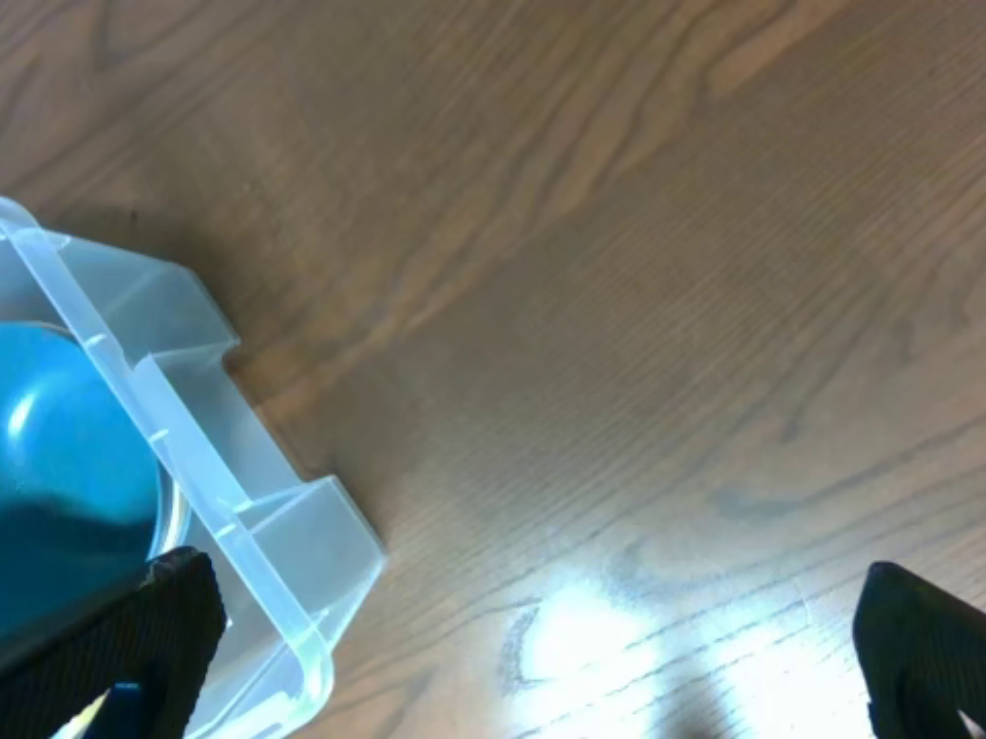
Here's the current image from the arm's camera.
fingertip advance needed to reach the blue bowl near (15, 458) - 27.0 cm.
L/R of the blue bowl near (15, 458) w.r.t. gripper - Left.
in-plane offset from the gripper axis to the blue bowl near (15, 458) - Left 31.6 cm, down 14.8 cm.
